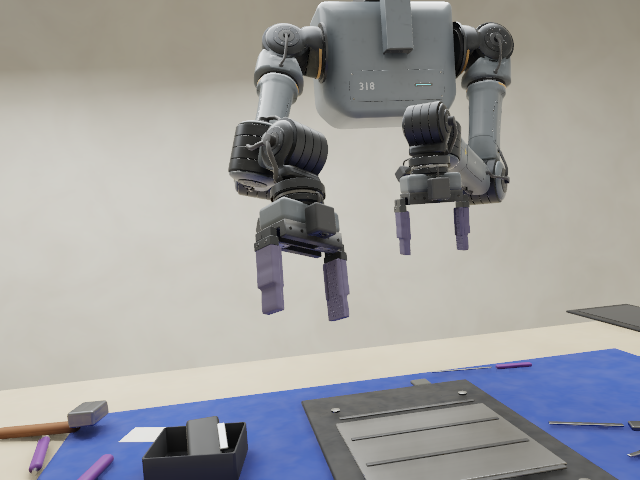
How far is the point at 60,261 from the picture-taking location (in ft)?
8.437

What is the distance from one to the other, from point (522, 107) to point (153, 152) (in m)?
2.006

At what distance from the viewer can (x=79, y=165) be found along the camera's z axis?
257.0 centimetres

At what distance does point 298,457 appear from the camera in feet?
2.624

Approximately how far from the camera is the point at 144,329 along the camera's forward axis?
2.654m

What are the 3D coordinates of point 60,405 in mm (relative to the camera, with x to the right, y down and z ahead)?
(-554, 353, 1137)

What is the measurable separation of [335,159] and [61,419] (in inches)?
78.66

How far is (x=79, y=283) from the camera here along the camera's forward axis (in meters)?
2.591

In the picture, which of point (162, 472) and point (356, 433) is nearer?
point (162, 472)

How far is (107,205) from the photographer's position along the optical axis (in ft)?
8.532

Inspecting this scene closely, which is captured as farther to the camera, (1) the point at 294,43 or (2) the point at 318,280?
(2) the point at 318,280

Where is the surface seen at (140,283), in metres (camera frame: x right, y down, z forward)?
(-0.890, 0.216, 2.642)

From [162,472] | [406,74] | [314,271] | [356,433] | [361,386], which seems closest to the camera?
[162,472]

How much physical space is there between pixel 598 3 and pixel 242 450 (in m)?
3.273

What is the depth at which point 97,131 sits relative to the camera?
2579 millimetres

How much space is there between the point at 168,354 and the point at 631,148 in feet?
9.320

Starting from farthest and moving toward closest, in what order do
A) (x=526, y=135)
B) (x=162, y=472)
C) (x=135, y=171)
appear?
(x=526, y=135) > (x=135, y=171) > (x=162, y=472)

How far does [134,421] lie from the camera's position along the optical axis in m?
0.993

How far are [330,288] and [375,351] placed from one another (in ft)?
2.522

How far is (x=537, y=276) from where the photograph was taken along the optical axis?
3033 millimetres

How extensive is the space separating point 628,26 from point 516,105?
846 mm

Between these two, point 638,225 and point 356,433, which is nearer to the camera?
point 356,433

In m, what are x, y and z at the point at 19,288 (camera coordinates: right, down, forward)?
(-1.434, 0.231, 2.543)
